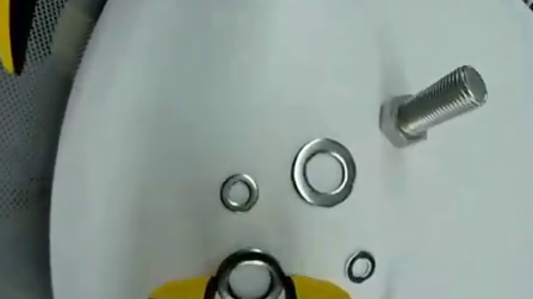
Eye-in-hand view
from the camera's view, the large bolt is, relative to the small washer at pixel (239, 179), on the right.
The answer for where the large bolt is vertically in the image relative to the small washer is up.
